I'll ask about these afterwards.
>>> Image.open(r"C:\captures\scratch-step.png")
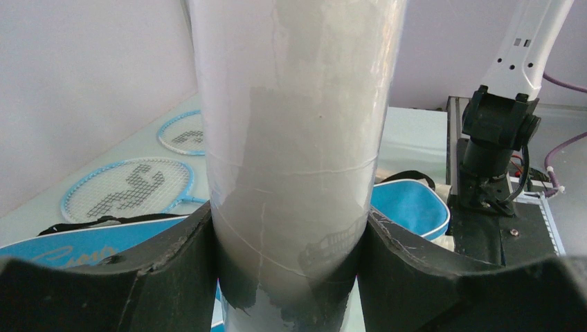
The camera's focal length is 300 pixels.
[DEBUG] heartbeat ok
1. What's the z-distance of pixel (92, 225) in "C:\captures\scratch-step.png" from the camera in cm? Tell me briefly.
Roughly 45.5 cm from the viewpoint.
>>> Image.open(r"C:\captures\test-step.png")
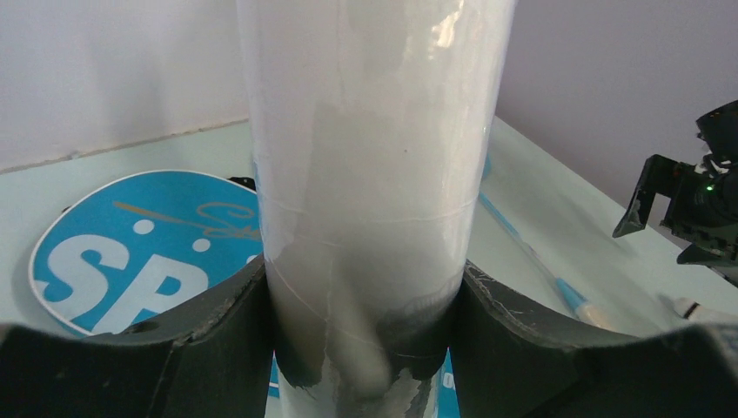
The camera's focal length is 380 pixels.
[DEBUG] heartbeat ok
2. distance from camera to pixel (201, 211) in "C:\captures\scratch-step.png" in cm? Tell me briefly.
Close to 11.8 cm.
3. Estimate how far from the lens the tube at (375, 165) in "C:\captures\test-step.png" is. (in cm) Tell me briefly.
Depth: 7.7 cm.
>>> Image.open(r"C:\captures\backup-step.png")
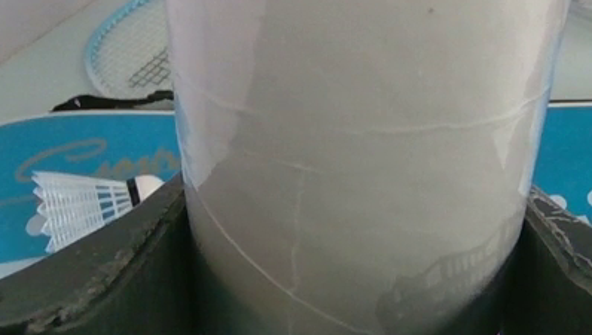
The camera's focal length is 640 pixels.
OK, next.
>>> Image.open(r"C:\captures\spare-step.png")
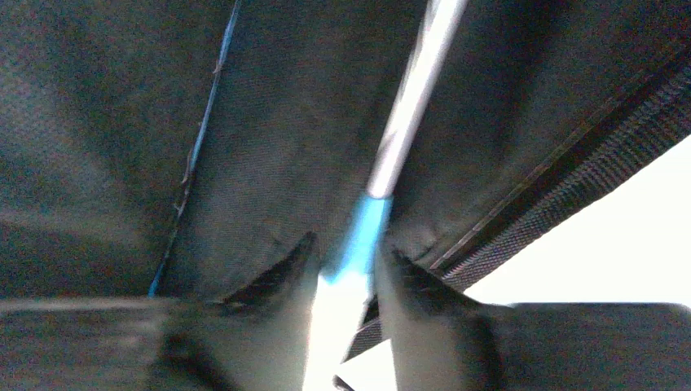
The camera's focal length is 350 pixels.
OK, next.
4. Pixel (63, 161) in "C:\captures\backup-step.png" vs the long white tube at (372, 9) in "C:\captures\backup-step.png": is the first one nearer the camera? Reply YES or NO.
NO
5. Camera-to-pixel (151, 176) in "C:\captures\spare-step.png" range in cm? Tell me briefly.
Approximately 27.1 cm.
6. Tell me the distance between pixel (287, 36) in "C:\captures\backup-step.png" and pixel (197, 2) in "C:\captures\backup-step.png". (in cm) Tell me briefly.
That's roughly 1.4 cm.
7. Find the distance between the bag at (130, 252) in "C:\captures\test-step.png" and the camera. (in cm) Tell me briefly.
41.6 cm from the camera.
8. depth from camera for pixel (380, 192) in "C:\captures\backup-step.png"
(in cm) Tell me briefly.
Its depth is about 8.7 cm.
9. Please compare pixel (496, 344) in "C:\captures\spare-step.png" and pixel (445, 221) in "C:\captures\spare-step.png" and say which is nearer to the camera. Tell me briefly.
Pixel (496, 344) in "C:\captures\spare-step.png", it seems.
